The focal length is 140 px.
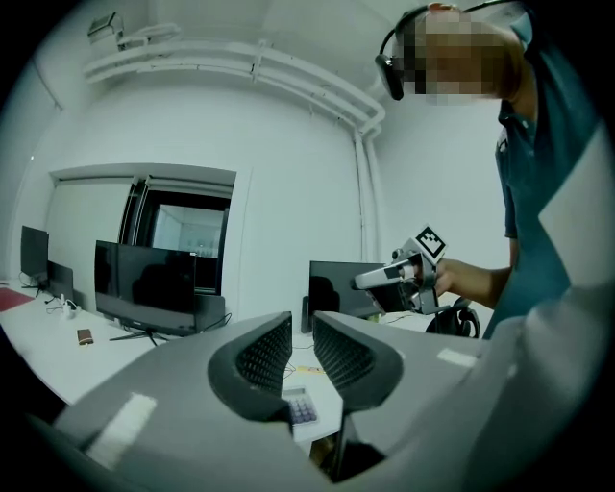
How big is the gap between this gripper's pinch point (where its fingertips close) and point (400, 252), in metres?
0.260

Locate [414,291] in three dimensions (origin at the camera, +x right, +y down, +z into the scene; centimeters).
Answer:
(21.6, 9.3, 24.0)

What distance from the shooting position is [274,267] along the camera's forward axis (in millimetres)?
920

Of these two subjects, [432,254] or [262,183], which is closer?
[432,254]

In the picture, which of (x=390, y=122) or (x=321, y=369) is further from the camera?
(x=390, y=122)

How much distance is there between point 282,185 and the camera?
1023mm

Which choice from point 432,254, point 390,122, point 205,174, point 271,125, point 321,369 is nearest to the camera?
point 432,254

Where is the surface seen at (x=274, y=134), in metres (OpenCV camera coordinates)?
(-0.264, -0.950, 1.055)

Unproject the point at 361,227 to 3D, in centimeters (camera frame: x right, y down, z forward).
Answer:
(52.6, -16.2, 129.4)

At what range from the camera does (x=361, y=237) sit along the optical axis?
1277mm

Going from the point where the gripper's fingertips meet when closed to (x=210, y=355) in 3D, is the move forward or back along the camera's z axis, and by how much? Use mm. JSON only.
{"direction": "back", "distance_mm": 60}

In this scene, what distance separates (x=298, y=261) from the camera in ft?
3.262

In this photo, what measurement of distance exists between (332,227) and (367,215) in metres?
0.381

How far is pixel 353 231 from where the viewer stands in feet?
4.095

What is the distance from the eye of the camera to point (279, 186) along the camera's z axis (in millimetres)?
1008

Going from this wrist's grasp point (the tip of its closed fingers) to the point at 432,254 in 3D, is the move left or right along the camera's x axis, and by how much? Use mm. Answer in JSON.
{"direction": "right", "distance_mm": 229}

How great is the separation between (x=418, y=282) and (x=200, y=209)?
132.6 cm

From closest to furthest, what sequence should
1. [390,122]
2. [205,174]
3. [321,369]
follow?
1. [321,369]
2. [205,174]
3. [390,122]

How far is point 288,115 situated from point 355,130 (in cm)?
80.6

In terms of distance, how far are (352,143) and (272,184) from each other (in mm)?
1191

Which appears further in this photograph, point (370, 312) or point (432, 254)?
point (370, 312)

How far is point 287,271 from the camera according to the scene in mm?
954

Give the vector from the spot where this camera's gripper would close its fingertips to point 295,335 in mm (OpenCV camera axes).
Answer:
(-69, 521, 714)

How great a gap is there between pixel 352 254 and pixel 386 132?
1587 mm

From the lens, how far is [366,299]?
90.3 cm

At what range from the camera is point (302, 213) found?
3.465 feet

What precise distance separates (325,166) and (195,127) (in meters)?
1.145
